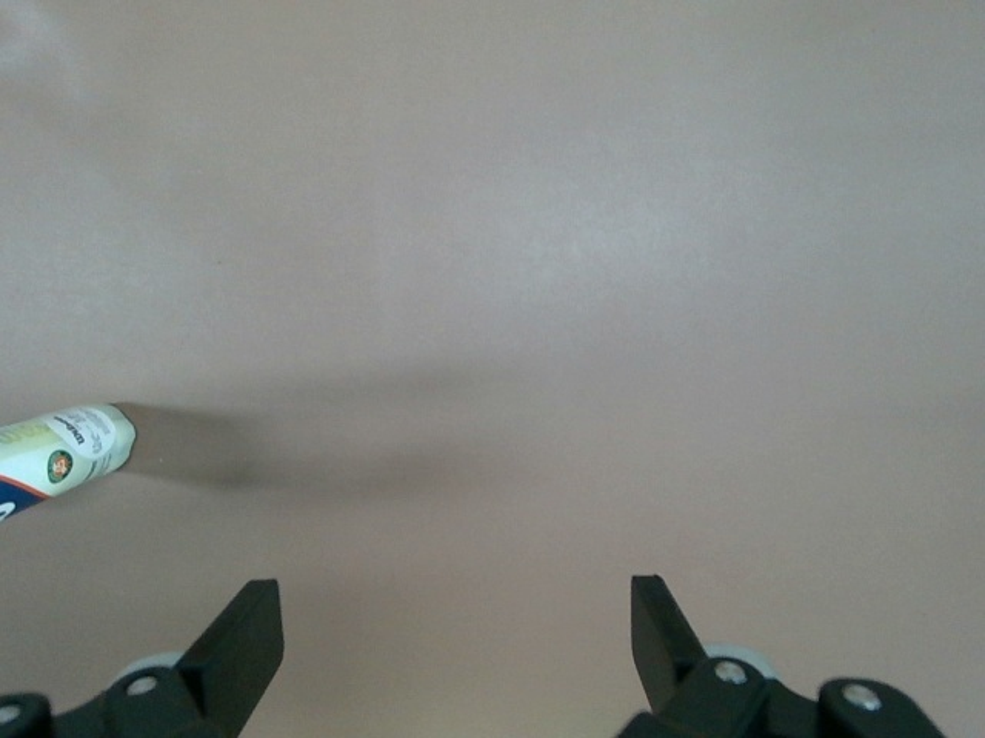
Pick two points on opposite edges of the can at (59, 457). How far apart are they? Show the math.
Real span: about 7.1 cm
Edges: (41, 415), (73, 488)
Span in the image = sqrt((73 - 41)^2 + (488 - 415)^2) = 80 px
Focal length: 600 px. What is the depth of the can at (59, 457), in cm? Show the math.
Depth = focal length * real span / span in the image = 600 * 7.1 / 80 = 53.2 cm
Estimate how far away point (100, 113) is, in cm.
57.6
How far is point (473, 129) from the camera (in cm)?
57.8
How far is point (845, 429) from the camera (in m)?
0.617
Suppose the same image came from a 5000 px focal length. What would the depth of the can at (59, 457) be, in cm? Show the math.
Depth = focal length * real span / span in the image = 5000 * 7.1 / 80 = 443.8 cm
